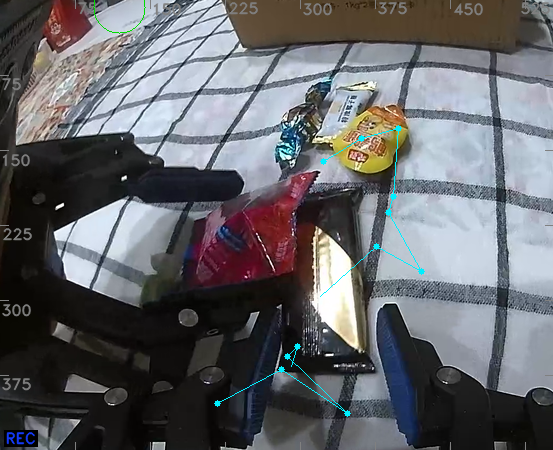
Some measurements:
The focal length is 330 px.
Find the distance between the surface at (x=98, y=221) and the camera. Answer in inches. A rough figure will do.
9 inches

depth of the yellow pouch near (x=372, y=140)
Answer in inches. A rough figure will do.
6 inches

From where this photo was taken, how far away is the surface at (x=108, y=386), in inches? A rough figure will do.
3 inches

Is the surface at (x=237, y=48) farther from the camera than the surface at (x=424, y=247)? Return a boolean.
true

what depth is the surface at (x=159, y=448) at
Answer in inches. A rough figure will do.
5 inches

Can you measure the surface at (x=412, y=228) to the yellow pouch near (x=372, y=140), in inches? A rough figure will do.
2 inches

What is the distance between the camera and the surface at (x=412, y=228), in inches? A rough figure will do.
6 inches

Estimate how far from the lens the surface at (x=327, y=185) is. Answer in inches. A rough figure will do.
7 inches

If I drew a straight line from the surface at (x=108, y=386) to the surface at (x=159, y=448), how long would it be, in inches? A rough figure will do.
3 inches

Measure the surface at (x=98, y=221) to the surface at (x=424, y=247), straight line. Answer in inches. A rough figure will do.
9 inches

